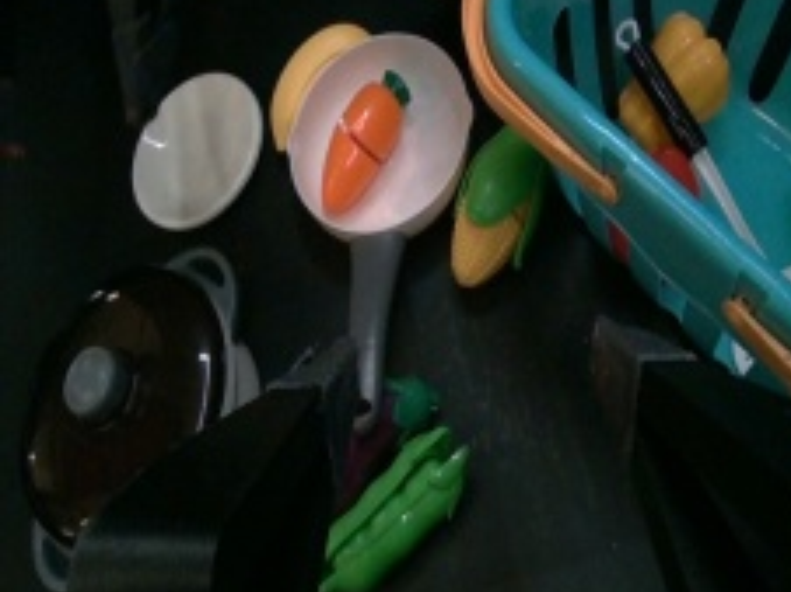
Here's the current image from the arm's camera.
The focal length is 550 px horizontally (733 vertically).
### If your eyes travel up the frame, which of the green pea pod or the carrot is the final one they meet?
the carrot

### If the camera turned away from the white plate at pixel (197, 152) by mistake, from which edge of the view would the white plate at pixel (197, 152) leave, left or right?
left

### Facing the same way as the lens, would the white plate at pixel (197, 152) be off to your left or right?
left

